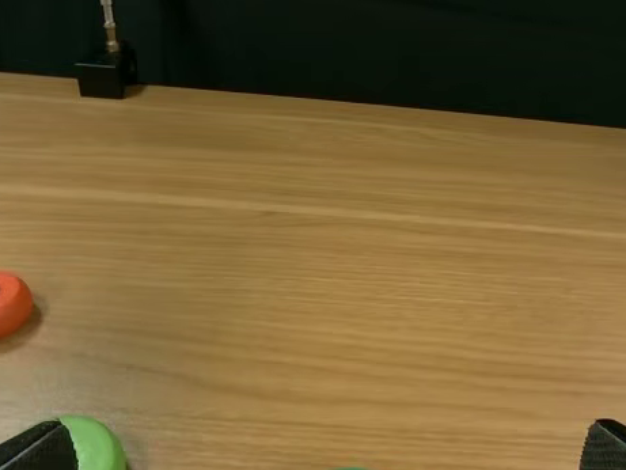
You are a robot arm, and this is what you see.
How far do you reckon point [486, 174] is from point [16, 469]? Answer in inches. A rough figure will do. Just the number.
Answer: 19
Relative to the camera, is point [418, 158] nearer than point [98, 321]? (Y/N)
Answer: N.
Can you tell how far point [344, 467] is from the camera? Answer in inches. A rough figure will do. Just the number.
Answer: 9
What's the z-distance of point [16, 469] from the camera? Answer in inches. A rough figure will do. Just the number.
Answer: 3
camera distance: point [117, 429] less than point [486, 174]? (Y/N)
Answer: Y.
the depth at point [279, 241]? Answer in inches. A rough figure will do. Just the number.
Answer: 15
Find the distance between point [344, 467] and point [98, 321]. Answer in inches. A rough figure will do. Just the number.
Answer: 6
